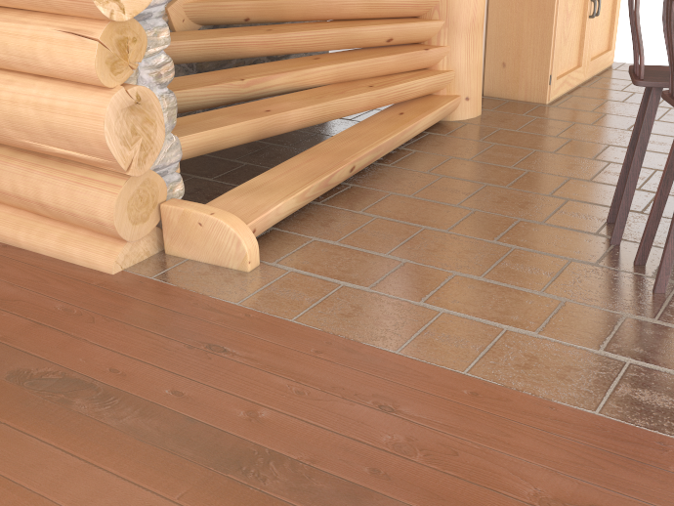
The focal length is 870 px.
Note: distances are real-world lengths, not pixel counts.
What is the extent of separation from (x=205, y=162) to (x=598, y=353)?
10.4 feet

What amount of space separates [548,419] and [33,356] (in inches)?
79.7

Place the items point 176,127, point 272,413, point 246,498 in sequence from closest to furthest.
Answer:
point 246,498 → point 272,413 → point 176,127

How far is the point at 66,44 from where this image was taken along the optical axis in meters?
3.88

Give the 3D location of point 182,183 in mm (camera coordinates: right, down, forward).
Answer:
(-803, -362, 4524)

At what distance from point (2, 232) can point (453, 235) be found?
2.35m

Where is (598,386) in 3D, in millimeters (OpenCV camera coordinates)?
(983, 502, 3229)

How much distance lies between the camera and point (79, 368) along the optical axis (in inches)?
134

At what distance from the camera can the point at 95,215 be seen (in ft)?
13.6

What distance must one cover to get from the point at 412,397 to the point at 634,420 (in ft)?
2.59

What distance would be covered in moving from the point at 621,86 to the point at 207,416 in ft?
19.1

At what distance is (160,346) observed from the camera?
3.56 m

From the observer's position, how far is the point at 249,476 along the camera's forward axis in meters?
2.78

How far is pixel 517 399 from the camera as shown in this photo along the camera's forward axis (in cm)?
316

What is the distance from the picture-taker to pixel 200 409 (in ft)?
10.3

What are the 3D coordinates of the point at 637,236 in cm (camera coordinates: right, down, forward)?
(158, -8, 453)

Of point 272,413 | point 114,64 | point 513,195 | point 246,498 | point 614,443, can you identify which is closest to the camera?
point 246,498

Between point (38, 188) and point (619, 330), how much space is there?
2845mm

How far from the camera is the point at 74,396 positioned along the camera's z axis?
10.6 feet

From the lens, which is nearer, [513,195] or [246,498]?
[246,498]

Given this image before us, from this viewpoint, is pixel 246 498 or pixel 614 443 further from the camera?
pixel 614 443

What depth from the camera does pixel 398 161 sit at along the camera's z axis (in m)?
5.74
